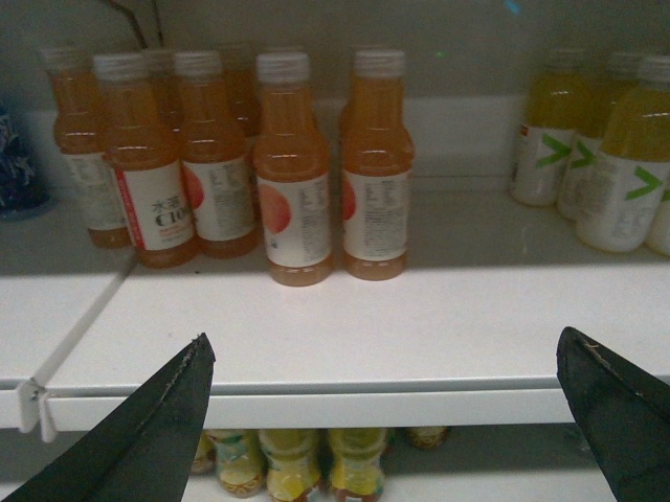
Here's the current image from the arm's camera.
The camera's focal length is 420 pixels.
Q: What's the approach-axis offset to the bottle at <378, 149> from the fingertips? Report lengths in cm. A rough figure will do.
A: Approximately 27 cm
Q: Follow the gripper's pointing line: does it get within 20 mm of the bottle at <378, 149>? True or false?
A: False
